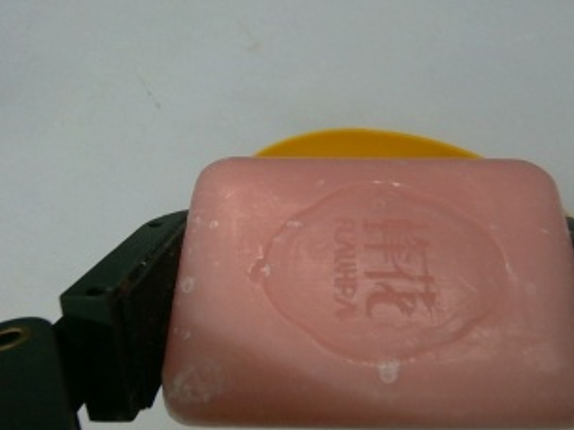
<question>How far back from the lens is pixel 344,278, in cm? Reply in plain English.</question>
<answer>The estimated depth of pixel 344,278 from the camera is 7.3 cm.</answer>
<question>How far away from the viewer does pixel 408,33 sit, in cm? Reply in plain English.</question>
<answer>Pixel 408,33 appears at a camera distance of 23.7 cm.</answer>
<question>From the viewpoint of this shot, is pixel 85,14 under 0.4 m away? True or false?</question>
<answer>true</answer>
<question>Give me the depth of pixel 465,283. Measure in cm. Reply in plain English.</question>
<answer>From where the picture was taken, pixel 465,283 is about 7.1 cm away.</answer>
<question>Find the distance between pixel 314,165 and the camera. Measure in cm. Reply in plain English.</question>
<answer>The camera is separated from pixel 314,165 by 8.6 cm.</answer>
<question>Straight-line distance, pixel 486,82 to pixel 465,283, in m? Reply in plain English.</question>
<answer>A straight line from pixel 486,82 to pixel 465,283 would be 0.177 m long.</answer>
